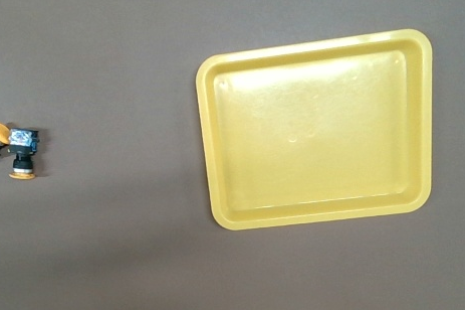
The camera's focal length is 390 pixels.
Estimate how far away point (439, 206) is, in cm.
61.1
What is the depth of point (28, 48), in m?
0.594
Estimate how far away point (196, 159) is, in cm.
61.8
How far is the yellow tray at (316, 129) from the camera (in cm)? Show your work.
True size ≈ 33.3 cm
Edge pixels: (204, 142), (430, 118)
Apparent size = √((430 − 204)² + (142 − 118)²) = 227 px
Distance = focal length × true size ÷ apparent size = 390 × 33.3 ÷ 227 = 57.2 cm
